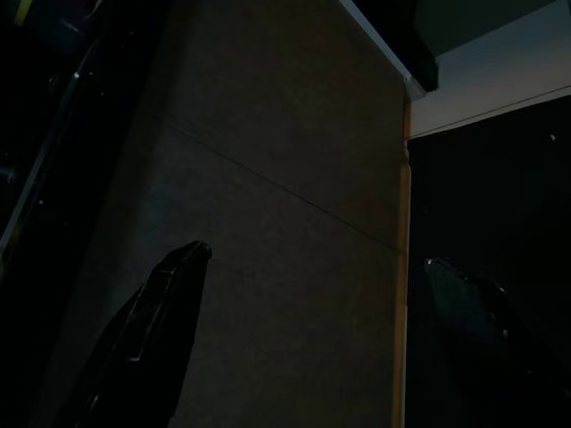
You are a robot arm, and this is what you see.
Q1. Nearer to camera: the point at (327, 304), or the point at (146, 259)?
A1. The point at (146, 259).

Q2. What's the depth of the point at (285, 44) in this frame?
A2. 76.8 cm.

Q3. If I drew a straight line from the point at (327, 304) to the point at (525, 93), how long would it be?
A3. 72.7 cm.

